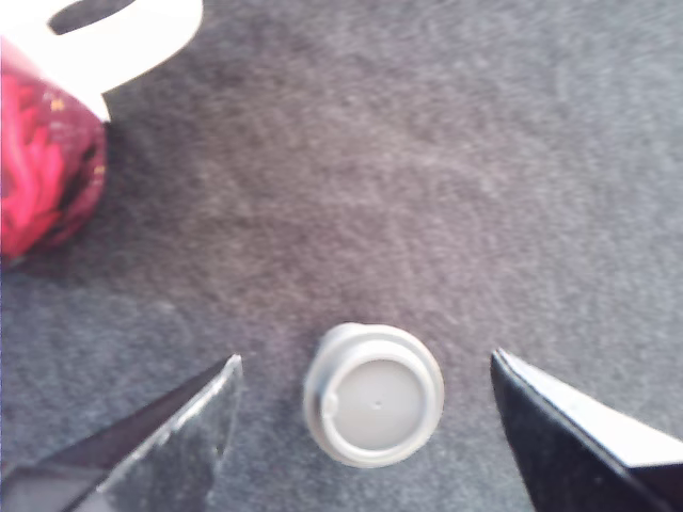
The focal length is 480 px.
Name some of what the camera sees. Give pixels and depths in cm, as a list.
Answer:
- red coffee cup (48, 160): 9.9 cm
- dark tabletop (448, 192): 16.1 cm
- grey coffee capsule (374, 395): 12.1 cm

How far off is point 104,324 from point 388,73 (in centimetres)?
11.7

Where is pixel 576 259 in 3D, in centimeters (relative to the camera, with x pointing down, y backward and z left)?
(0.2, -17.2, -8.2)

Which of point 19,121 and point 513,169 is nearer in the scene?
point 19,121

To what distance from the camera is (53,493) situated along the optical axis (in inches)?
2.49

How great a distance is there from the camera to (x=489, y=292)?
0.547 feet

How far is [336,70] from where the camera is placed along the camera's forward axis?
150mm

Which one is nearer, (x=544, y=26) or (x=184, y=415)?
(x=184, y=415)

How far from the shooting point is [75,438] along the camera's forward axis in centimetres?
14.7

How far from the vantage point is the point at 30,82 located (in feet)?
0.30

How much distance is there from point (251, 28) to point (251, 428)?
124mm

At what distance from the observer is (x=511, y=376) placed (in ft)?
0.38

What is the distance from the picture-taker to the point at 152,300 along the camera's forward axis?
147 mm

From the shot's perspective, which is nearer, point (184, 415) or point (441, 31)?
point (184, 415)

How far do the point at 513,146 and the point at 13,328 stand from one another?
0.542 ft

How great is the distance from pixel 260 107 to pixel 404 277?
0.07 metres

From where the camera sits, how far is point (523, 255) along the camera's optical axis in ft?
0.55

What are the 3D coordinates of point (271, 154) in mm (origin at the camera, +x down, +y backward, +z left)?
(-31, -149, 23)
